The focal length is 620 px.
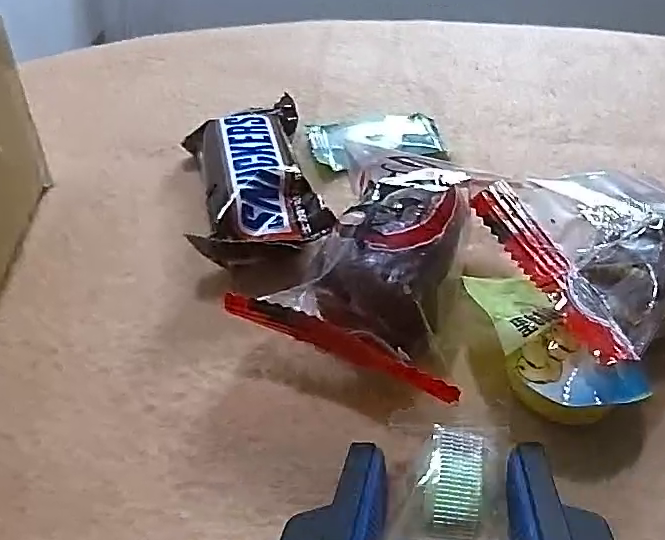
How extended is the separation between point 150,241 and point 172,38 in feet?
0.51

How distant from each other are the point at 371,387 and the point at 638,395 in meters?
0.06

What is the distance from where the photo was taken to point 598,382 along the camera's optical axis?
10.9 centimetres

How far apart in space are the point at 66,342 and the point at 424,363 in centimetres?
9.3

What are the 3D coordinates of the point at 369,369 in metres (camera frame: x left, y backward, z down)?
(-0.008, -0.140, 0.023)

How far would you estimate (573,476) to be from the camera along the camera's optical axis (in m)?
0.12

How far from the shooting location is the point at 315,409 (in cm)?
13.3

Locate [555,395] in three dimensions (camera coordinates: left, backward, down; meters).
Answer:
(-0.042, -0.110, 0.024)

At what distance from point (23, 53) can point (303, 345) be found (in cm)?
49.7

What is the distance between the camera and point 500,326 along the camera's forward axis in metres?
0.12

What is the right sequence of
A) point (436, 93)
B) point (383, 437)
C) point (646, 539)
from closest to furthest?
1. point (646, 539)
2. point (383, 437)
3. point (436, 93)

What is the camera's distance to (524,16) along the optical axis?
2.211 feet

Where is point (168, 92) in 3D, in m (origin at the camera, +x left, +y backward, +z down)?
(0.071, -0.246, -0.074)

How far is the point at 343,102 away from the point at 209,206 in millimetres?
84

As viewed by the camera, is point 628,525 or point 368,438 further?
point 368,438

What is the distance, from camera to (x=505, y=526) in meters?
0.11

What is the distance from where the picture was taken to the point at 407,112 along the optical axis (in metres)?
0.22

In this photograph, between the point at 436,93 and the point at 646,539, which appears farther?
the point at 436,93

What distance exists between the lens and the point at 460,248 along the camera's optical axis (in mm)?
139

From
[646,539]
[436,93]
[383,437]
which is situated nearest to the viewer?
[646,539]

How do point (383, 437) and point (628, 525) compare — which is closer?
point (628, 525)

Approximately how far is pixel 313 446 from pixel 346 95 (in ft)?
0.49

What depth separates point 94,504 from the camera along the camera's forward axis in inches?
4.64
